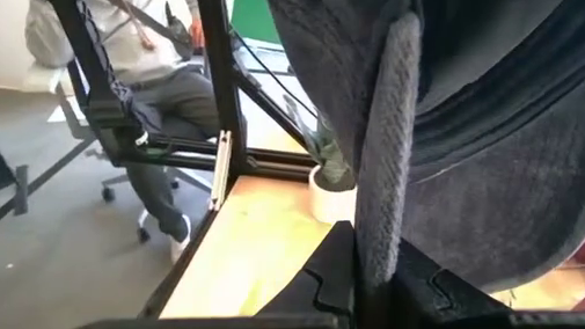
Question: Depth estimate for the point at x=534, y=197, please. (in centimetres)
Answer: roughly 13.6 cm

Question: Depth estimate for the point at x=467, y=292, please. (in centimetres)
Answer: roughly 6.3 cm

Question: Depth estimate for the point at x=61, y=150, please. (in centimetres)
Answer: roughly 274.1 cm

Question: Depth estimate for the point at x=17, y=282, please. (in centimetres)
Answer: roughly 180.4 cm

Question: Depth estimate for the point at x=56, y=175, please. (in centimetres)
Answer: roughly 247.9 cm

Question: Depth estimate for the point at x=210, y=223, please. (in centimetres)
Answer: roughly 72.1 cm

